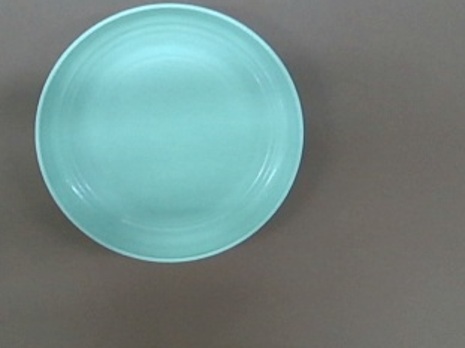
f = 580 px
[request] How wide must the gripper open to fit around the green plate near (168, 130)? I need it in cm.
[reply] 19.7 cm
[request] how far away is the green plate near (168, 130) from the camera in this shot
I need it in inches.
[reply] 17.7 in
